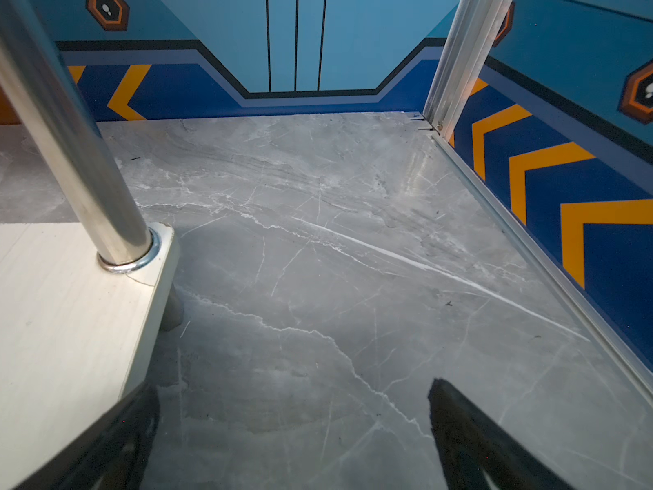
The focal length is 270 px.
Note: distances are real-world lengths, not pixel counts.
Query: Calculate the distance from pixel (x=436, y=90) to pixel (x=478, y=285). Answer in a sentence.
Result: A straight line from pixel (x=436, y=90) to pixel (x=478, y=285) would be 13.0 inches long.
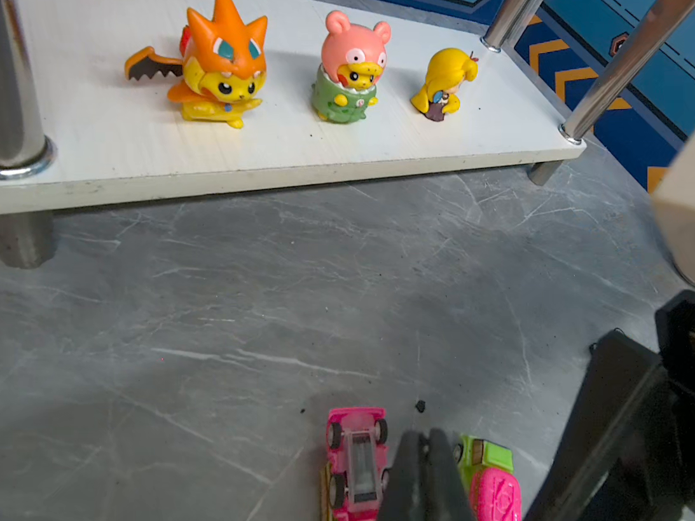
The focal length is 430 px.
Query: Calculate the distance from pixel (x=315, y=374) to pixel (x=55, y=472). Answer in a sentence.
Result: A straight line from pixel (x=315, y=374) to pixel (x=55, y=472) would be 4.6 inches long.
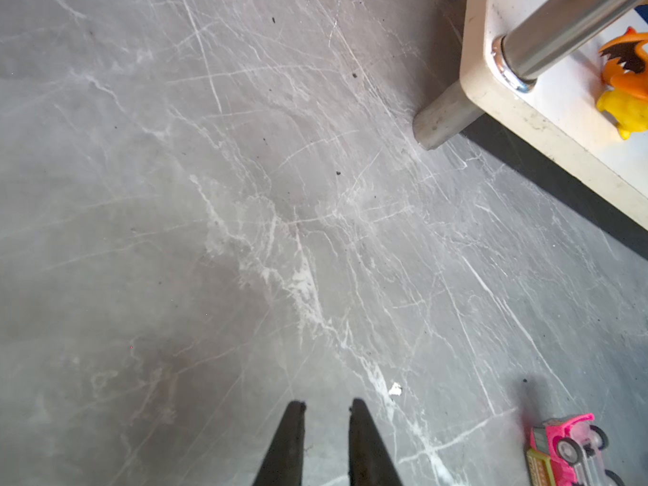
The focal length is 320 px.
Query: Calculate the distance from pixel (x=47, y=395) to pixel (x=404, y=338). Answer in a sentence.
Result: A straight line from pixel (x=47, y=395) to pixel (x=404, y=338) would be 5.9 inches long.
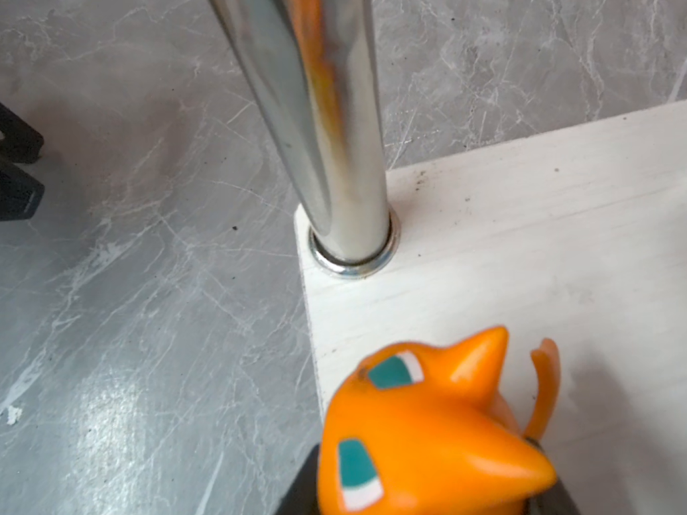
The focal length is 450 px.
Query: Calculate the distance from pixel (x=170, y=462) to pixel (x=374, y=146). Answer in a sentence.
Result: A straight line from pixel (x=170, y=462) to pixel (x=374, y=146) would be 6.1 inches long.
